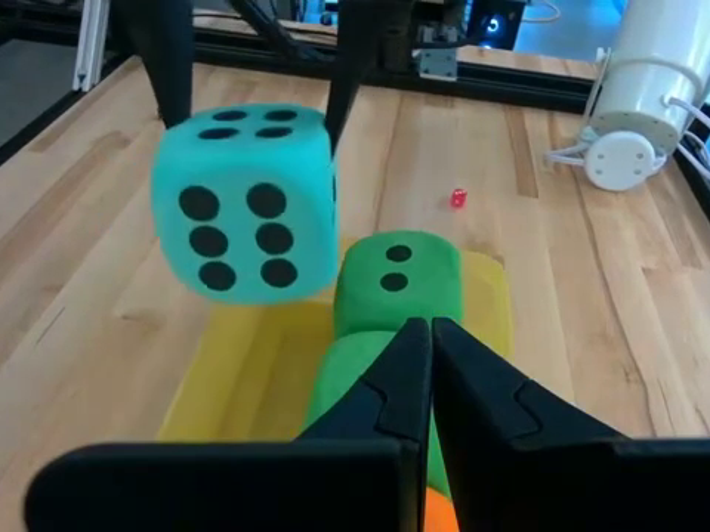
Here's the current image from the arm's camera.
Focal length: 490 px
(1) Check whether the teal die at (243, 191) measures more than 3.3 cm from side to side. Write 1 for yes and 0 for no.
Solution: 1
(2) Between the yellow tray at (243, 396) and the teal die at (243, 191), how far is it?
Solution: Looks like 17.4 cm.
